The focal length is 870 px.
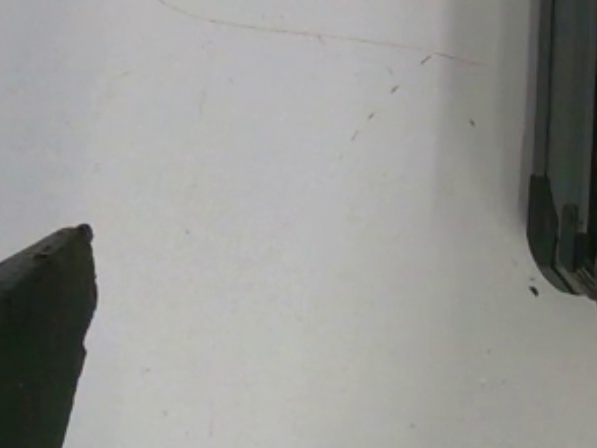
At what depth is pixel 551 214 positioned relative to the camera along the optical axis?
35.9cm

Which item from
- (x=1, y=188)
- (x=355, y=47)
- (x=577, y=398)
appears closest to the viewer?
(x=1, y=188)

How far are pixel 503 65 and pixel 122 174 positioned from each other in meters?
0.17

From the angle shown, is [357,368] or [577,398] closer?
[357,368]

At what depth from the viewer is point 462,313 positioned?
0.38 m

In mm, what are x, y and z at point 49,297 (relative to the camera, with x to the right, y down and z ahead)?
(-36, 10, 131)

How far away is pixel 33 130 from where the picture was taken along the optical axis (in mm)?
339

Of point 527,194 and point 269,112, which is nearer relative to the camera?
point 269,112

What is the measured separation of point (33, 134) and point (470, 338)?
0.20 metres

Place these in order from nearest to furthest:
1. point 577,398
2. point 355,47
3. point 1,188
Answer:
point 1,188
point 355,47
point 577,398

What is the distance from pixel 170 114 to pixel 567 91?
0.534 feet

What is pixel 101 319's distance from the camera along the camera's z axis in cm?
35.0

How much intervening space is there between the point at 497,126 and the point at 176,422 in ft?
0.61

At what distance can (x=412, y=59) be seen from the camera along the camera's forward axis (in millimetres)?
370

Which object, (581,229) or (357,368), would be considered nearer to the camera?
(581,229)

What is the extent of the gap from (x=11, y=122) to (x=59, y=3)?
0.163ft

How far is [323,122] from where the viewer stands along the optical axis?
0.36 meters

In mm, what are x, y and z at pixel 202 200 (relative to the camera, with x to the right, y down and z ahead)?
(-38, -10, 355)

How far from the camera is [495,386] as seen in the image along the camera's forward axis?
1.283 ft

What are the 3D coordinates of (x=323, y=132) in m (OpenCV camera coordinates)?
(0.011, -0.039, 0.364)

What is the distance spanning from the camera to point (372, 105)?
1.207 feet

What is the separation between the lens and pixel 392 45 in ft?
1.21
